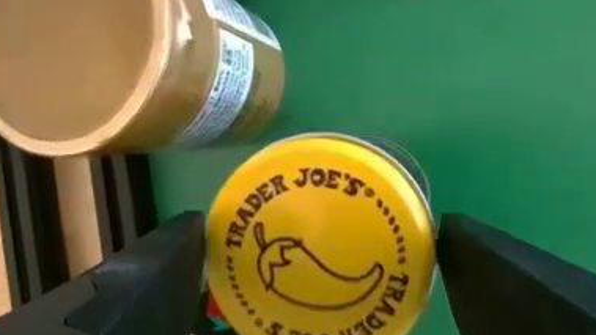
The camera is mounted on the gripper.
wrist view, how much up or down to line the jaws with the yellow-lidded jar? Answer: 0.1 cm down.
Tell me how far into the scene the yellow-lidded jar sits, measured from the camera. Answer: 9.9 cm from the camera.
